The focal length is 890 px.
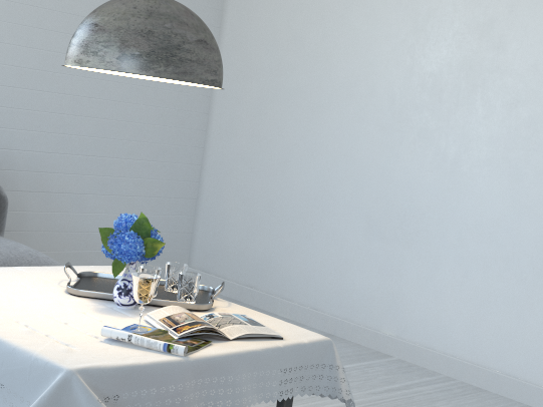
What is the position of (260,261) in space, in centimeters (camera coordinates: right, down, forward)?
(-8, 46, 712)

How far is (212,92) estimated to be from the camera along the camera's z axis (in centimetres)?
762

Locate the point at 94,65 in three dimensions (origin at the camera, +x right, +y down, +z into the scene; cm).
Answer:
(-61, -48, 309)

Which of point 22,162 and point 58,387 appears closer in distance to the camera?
point 58,387

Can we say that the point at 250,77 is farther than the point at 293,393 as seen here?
Yes

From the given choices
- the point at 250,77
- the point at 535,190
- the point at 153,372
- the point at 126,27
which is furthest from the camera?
the point at 250,77

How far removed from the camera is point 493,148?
5.61 metres

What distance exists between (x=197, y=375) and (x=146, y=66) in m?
1.05

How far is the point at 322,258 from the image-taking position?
262 inches

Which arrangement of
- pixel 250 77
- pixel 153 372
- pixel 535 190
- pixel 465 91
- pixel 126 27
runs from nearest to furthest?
pixel 153 372
pixel 126 27
pixel 535 190
pixel 465 91
pixel 250 77

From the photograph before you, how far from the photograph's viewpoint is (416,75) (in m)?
6.07

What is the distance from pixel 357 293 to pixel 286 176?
1.13m

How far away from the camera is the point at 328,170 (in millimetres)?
6627

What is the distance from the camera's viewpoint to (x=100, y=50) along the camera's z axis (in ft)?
10.1

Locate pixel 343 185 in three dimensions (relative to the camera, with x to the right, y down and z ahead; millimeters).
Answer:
(531, -129, 6512)

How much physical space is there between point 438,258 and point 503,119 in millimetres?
1023

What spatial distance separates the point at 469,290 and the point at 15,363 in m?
3.59

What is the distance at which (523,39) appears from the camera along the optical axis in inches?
215

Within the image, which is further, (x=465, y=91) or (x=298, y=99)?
(x=298, y=99)

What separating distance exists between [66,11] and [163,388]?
4.43m

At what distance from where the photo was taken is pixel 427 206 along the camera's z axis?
5970 millimetres

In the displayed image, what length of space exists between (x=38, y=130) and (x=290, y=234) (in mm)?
2022

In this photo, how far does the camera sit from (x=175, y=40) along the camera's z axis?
310cm
